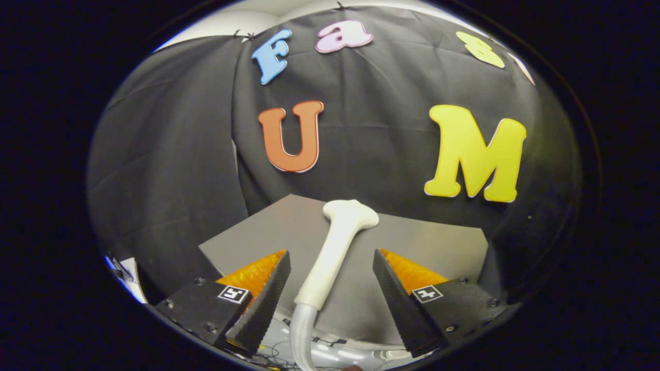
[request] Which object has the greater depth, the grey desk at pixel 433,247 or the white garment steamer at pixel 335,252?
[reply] grey desk
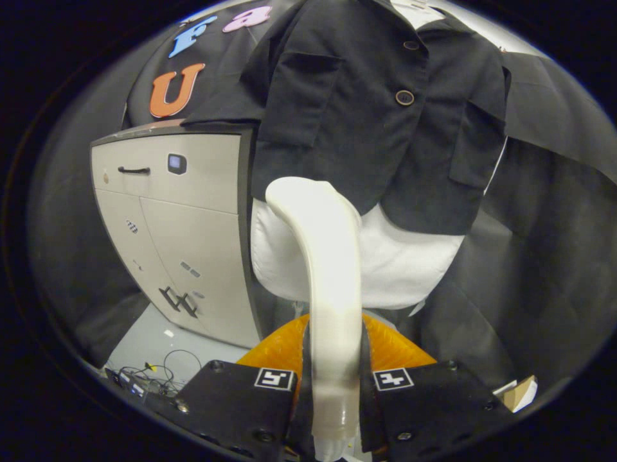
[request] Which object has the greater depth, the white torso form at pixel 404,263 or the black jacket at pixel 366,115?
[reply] white torso form
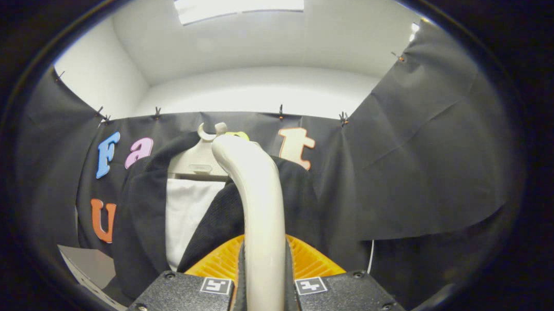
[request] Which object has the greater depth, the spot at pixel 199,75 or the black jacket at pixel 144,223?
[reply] spot at pixel 199,75
